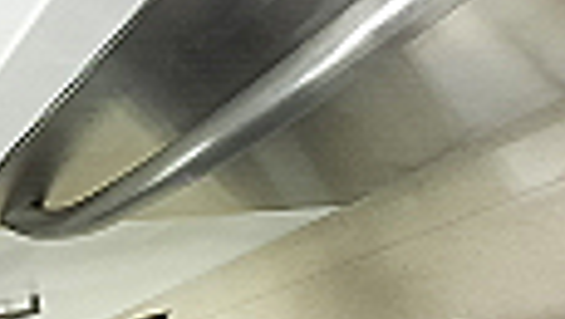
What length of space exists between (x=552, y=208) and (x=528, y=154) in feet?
0.330

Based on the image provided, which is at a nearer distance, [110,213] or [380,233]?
[110,213]

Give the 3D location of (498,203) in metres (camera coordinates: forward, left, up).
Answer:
(0.870, -0.397, -0.081)

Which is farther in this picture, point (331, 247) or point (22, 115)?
point (331, 247)

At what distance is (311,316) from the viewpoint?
106.8 cm

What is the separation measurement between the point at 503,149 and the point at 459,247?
20.4cm

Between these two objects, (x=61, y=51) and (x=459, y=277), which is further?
(x=459, y=277)

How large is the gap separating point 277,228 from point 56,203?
0.597 m

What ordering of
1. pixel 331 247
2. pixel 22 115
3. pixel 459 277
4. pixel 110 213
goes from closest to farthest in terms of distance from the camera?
1. pixel 22 115
2. pixel 110 213
3. pixel 459 277
4. pixel 331 247

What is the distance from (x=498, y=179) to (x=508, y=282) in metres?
0.187

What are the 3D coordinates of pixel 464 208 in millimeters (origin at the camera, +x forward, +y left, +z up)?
(899, -347, -94)

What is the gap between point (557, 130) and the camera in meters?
0.824

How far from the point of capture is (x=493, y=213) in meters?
0.873

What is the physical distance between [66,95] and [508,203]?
2.724ft

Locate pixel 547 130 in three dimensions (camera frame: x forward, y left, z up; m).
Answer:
(0.832, -0.465, 0.053)

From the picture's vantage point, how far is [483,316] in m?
0.874

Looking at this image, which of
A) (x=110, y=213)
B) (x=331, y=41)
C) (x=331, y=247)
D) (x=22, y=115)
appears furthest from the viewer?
(x=331, y=247)

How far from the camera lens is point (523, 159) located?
850 mm

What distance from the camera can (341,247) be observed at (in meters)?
1.036

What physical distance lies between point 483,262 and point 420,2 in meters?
0.809

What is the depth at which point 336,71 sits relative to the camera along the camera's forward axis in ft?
0.613

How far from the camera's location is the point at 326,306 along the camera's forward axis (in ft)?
3.438

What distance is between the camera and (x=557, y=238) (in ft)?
2.693
